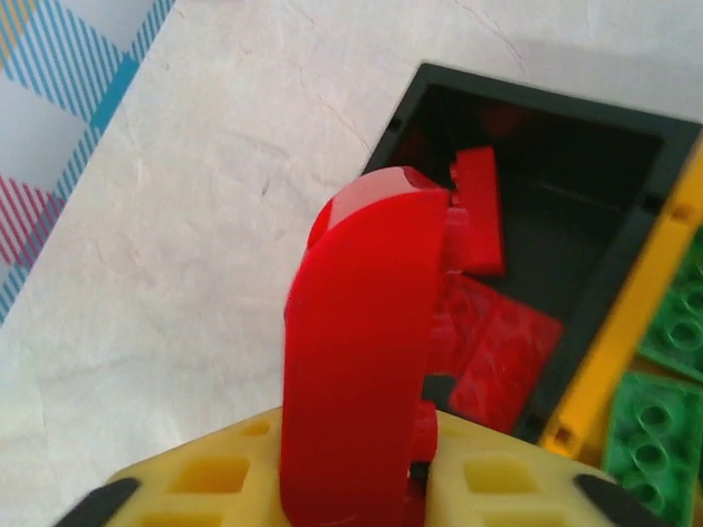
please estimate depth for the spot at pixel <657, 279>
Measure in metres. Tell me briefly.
0.153 metres, roughly.
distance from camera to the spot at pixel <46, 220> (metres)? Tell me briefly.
It's 0.478 metres away.
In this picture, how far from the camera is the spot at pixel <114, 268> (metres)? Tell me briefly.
The depth is 0.383 metres.
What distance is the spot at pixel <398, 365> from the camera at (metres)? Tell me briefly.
Depth: 0.057 metres.
